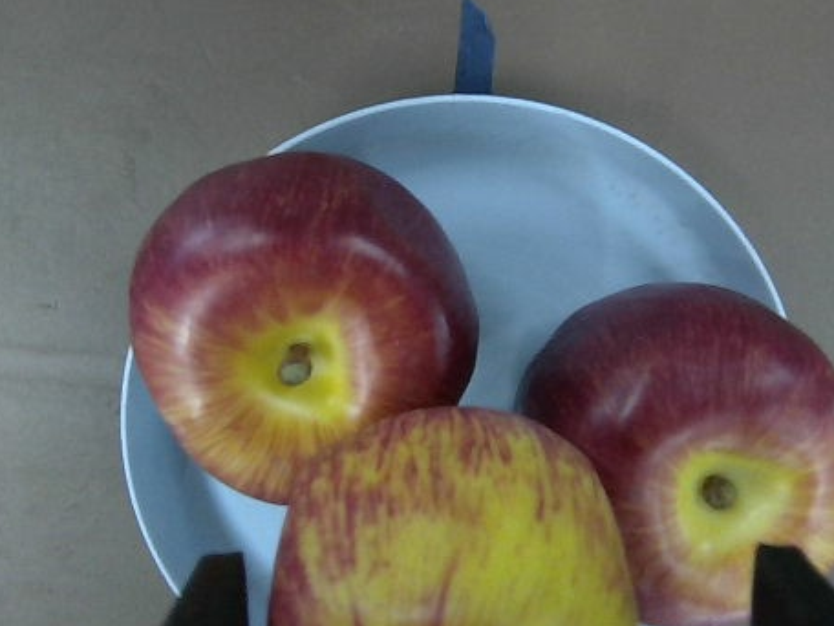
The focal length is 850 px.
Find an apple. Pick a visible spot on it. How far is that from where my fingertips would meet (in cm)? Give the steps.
Where the fingertips would meet: at (494, 572), depth ≈ 16.0 cm
Apple: at (304, 310), depth ≈ 16.9 cm
Forward = object depth − fingertip depth = 16.9 − 16.0 = 0.9 cm
Right of the fingertips ≈ -3.7 cm
Down from the fingertips ≈ -4.9 cm
Total distance = √(forward² + right² + down²) = √(0.9² + (-3.7)² + (-4.9)²) = 6.2 cm
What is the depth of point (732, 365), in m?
0.18
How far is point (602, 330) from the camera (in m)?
0.19
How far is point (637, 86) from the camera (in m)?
0.23
